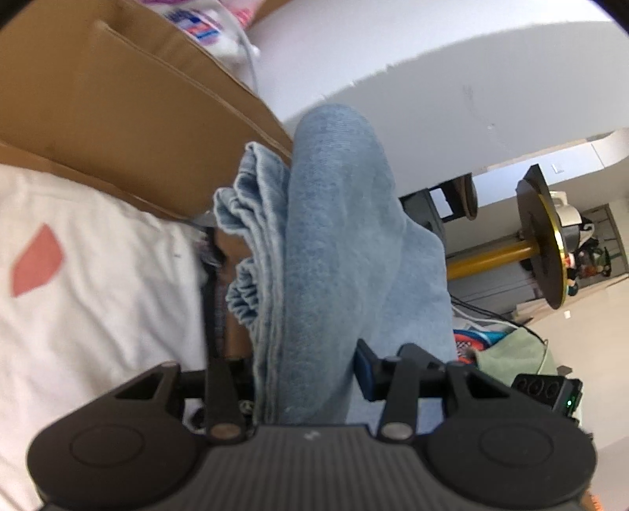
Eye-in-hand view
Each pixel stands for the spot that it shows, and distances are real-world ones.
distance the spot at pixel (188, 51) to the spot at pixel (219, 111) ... 7.6 centimetres
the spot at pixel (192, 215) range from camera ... 36.3 centimetres
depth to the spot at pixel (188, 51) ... 18.1 centimetres
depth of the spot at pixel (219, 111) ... 19.6 centimetres
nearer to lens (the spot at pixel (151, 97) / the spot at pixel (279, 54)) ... The spot at pixel (151, 97)
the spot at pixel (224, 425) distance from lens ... 6.2 centimetres
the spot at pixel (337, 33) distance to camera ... 25.6 centimetres
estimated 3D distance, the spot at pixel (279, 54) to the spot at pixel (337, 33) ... 8.9 centimetres
